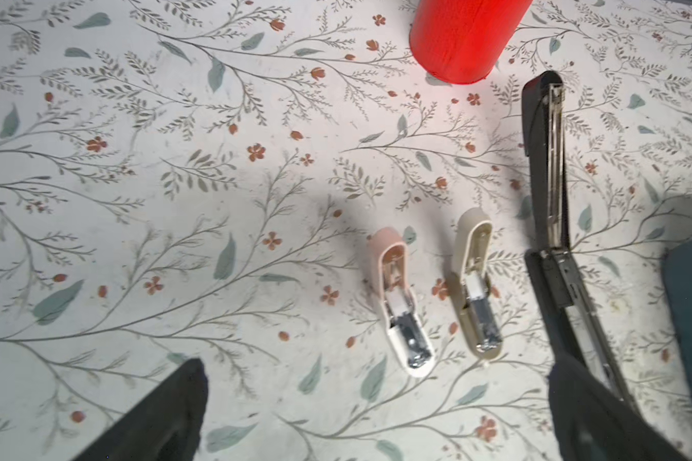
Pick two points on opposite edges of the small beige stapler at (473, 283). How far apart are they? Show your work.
True span ≈ 11.0 cm
Edges: (467, 210), (480, 357)
Apparent span = √((480 − 467)² + (357 − 210)²) = 148 px
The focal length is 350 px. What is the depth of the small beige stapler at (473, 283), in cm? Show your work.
Depth = focal length × true span / apparent span = 350 × 11.0 / 148 = 26.0 cm
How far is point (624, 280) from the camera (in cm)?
32.5
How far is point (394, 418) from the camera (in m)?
0.247
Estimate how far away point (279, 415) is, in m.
0.236
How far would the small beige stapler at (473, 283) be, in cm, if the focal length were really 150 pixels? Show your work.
Depth = focal length × true span / apparent span = 150 × 11.0 / 148 = 11.1 cm
